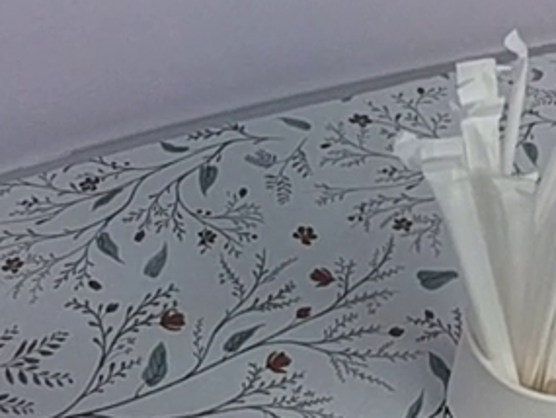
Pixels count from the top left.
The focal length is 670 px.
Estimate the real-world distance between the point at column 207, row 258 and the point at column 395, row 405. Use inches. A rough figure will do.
6 in.
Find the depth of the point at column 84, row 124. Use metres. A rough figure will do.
0.54 m.
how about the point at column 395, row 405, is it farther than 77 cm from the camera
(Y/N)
N.
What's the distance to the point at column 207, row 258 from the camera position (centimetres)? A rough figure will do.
46 cm.
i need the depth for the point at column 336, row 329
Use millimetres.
425 mm.
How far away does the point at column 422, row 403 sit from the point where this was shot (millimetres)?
387 mm.
